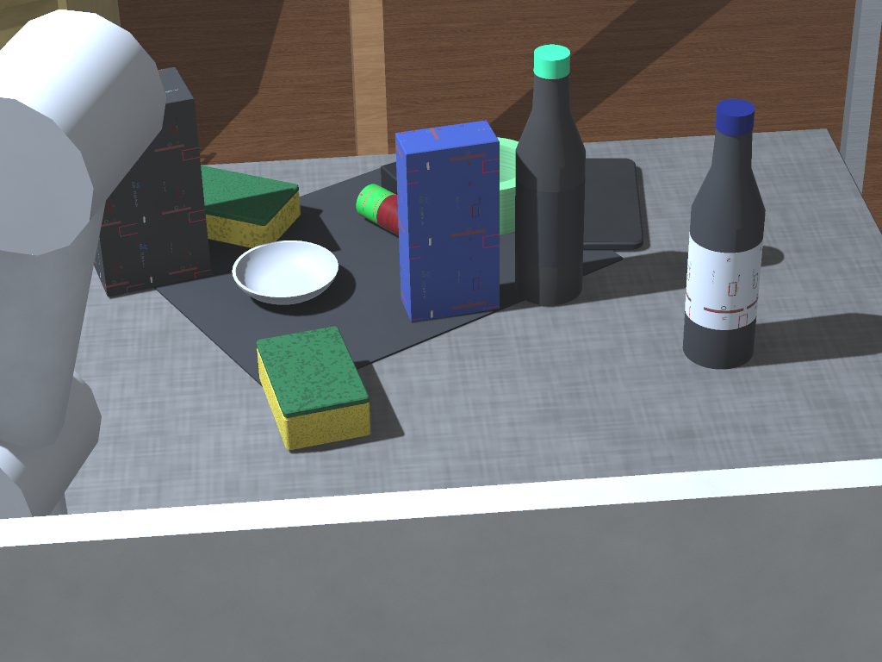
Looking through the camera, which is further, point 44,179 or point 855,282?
point 855,282

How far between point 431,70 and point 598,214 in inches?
86.35

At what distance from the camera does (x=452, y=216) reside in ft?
5.521

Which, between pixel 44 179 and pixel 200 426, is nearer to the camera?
pixel 44 179

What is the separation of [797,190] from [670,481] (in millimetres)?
1026

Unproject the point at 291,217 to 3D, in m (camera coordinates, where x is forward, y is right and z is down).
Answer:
(1.866, -0.140, -0.106)

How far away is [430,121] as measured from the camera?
12.569 ft

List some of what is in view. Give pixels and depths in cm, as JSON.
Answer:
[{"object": "bowl", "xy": [285, 271], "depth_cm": 179.7}]

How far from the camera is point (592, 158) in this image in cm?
197.2

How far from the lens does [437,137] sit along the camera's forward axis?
166.0 centimetres

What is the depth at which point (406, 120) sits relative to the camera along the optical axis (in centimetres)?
383.6

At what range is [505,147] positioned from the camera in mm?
1894

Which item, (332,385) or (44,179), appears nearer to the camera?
(44,179)

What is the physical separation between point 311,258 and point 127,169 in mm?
608

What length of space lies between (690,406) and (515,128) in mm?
2221

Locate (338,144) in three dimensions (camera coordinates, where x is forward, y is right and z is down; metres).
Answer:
(3.761, -0.195, -0.353)

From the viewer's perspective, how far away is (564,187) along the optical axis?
168.6 cm

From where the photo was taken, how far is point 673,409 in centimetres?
162.5
